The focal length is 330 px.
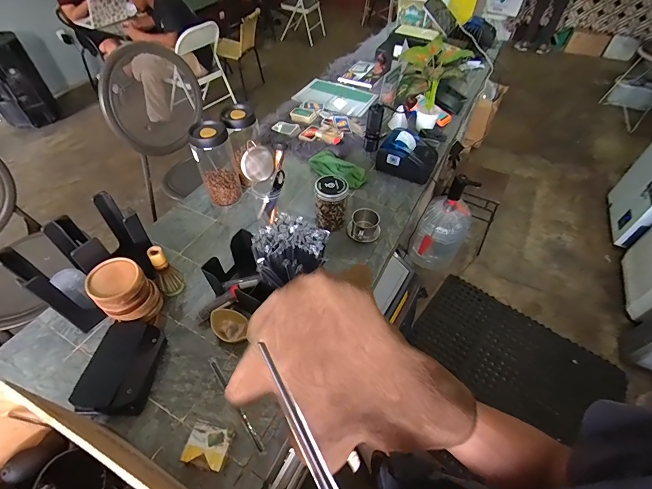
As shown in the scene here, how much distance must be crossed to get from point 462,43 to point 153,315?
1.97 meters

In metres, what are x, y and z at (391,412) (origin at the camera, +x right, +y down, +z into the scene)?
(0.072, 0.187, 0.366)

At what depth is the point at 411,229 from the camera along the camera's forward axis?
183.3cm

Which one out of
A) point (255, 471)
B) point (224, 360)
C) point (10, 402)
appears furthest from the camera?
point (224, 360)

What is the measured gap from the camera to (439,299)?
2022mm

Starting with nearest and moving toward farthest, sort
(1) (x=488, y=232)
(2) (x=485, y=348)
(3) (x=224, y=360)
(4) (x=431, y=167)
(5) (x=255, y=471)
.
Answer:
(5) (x=255, y=471)
(3) (x=224, y=360)
(4) (x=431, y=167)
(2) (x=485, y=348)
(1) (x=488, y=232)

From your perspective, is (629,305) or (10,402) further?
(629,305)

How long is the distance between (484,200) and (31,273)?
213.4 cm

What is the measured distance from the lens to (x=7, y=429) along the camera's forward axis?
44.5 cm

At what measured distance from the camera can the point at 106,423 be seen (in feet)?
1.99

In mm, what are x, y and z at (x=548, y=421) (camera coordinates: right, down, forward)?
(1060, 844, 1595)

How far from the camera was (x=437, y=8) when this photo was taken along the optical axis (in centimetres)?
175.1

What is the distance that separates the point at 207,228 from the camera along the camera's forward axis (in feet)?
3.13

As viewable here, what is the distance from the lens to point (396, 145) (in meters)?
1.08

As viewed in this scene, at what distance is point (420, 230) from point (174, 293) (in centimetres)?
149.6

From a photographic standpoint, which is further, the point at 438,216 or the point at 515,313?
the point at 515,313

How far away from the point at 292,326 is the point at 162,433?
0.44 meters

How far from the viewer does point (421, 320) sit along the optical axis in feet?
6.25

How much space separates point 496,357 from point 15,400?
1951 millimetres

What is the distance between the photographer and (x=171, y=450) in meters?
0.58

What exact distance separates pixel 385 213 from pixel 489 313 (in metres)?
1.35

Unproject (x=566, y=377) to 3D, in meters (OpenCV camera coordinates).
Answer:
(1.245, 0.690, 1.736)

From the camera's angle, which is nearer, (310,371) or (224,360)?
(310,371)
